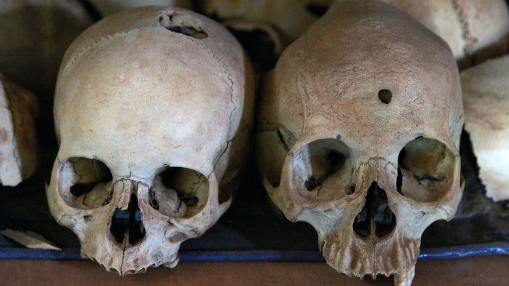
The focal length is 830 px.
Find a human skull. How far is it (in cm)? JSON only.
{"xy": [149, 134], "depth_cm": 52.1}
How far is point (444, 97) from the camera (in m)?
0.541
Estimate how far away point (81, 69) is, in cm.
54.6
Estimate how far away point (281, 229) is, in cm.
60.3
